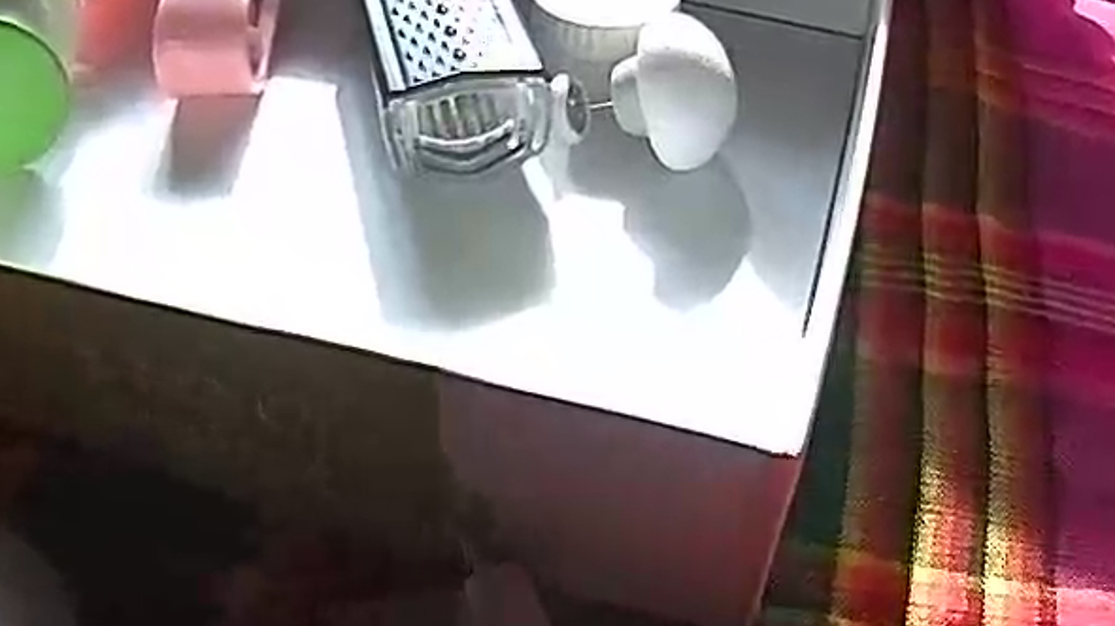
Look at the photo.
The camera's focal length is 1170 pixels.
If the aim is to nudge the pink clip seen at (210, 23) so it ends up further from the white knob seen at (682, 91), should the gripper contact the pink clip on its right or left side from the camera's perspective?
Right.
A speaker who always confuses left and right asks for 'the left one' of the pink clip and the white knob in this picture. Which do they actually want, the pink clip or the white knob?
The white knob.
